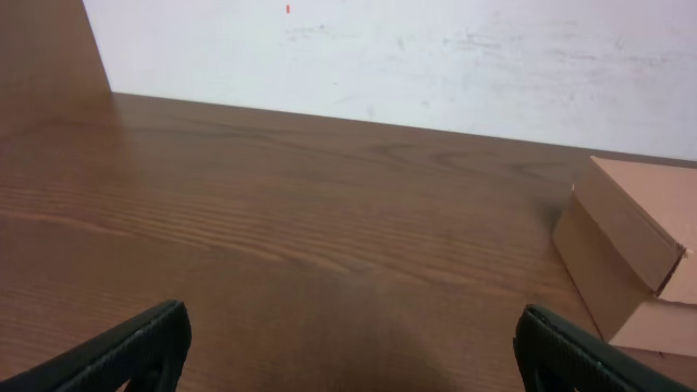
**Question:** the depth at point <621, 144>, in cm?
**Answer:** 58.0

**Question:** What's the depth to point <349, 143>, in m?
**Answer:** 0.551

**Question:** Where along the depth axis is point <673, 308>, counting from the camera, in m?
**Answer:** 0.245

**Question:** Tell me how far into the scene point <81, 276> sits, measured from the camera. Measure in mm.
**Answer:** 308

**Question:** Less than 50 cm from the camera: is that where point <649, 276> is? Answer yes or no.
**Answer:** yes

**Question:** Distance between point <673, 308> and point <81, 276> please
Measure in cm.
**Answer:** 46.8

